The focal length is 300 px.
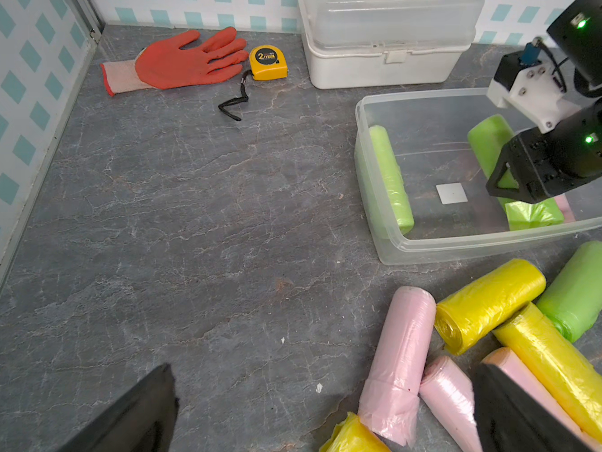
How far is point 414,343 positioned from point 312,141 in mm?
294

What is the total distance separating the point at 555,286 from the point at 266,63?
0.501 m

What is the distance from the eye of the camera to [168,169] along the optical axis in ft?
1.390

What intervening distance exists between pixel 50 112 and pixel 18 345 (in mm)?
344

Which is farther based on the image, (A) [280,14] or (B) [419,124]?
(A) [280,14]

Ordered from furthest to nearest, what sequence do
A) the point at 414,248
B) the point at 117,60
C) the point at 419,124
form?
1. the point at 117,60
2. the point at 419,124
3. the point at 414,248

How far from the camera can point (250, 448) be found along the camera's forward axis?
29.9 centimetres

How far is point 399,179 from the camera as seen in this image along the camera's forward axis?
370mm

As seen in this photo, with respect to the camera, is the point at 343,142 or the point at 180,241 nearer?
the point at 180,241

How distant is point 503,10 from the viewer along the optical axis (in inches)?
21.87

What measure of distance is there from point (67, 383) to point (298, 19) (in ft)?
2.040

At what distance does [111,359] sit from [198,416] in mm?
106

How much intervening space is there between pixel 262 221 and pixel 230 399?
190mm

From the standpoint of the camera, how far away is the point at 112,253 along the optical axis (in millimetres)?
373

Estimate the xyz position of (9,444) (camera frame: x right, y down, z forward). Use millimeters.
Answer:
(-263, 185, 298)

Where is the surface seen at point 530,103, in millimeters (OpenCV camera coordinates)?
(234, -117, 287)

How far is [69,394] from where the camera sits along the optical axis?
1.032 ft

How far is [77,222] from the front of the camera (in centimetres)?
38.8

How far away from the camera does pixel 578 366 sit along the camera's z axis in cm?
28.8

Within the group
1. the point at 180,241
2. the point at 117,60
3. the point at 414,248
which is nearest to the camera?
the point at 414,248

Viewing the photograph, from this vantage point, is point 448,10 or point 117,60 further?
point 117,60

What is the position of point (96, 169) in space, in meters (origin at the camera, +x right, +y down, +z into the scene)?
(-0.273, -0.072, 0.420)

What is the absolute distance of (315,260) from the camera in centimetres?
37.8
